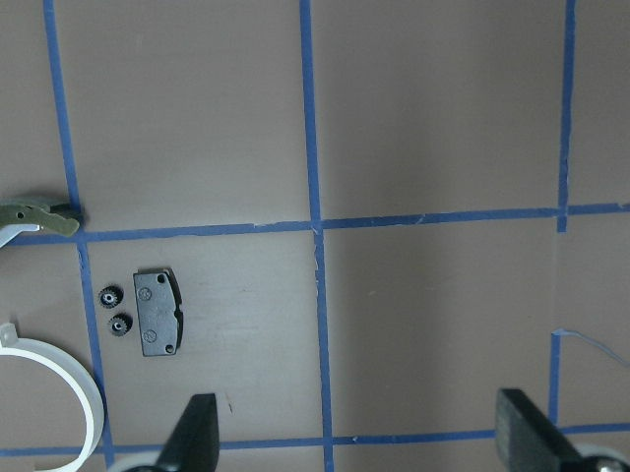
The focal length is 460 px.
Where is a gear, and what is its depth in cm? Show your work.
Pixel: (110, 295)
Endpoints: (100, 302), (122, 291)
Size in pixels = √((122 − 100)² + (302 − 291)²) = 25 px
Physical size ≈ 2.5 cm
Distance = focal length × physical size ÷ size in pixels = 460 × 2.5 ÷ 25 = 46.0 cm
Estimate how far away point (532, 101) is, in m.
0.43
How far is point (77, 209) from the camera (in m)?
0.46
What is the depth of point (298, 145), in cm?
44.3
